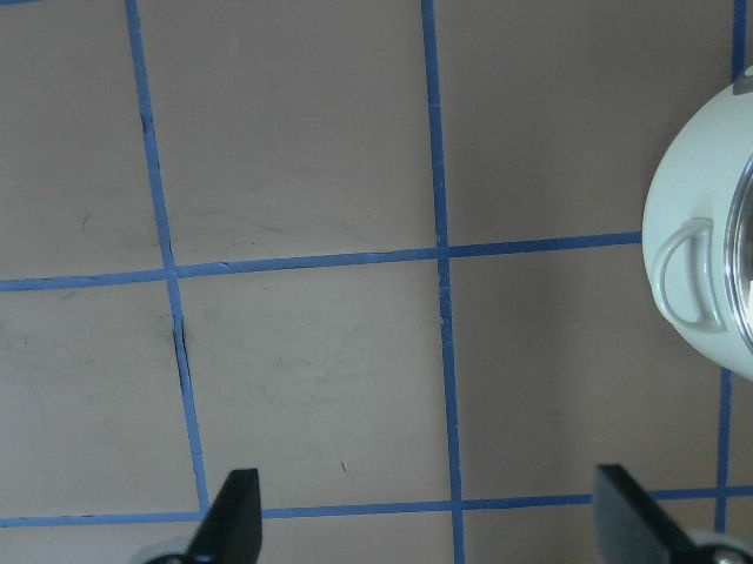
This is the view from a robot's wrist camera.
**Question:** Where's the pot at pixel column 699, row 202 relative to the claw, left or right?
**Answer:** right

**Question:** Teleop check — nudging the hand 10 cm forward, would it still be short of the pot at pixel column 699, row 202? Reply YES or NO.
**Answer:** YES

